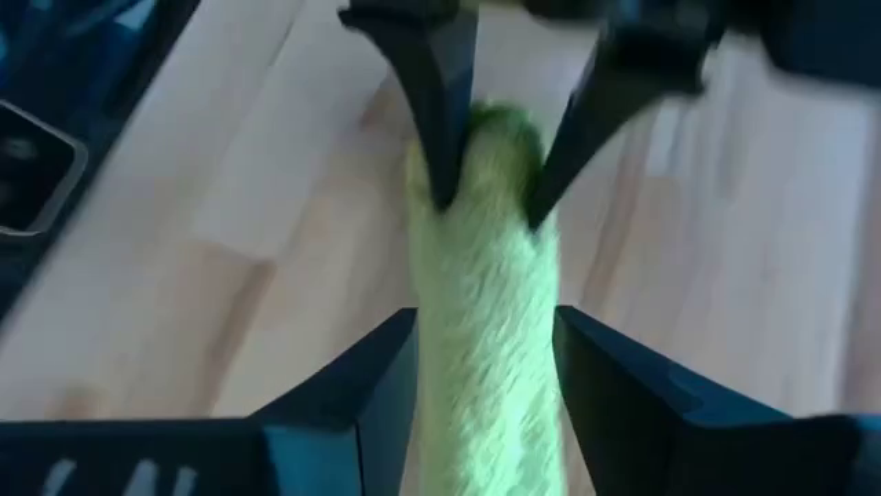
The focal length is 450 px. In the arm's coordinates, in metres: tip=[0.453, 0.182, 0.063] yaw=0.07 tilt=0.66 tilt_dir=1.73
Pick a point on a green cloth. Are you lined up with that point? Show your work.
Green cloth: pixel (485, 266)
Spot straight below the gripper: (482, 342)
Offset right in the image ~ 0.001 m
Offset up in the image ~ 0.026 m
Image right, in the arm's axes = (cos(yaw), sin(yaw)) = (cos(0.07), sin(0.07)) = (0.998, 0.070)
Image up, in the arm's axes = (-sin(yaw), cos(yaw)) = (-0.070, 0.998)
Move = offset right * image right + offset up * image up = 0.001 * (0.998, 0.070) + 0.026 * (-0.070, 0.998) = (-0.001, 0.026) m
Target = tip + move = (0.453, 0.182) + (-0.001, 0.026) = (0.452, 0.208) m
Length of the move = sqrt((-0.001)**2 + 0.026**2) = 0.026 m
Lined up (within 0.02 m)? 0.026 >= 0.02, so no
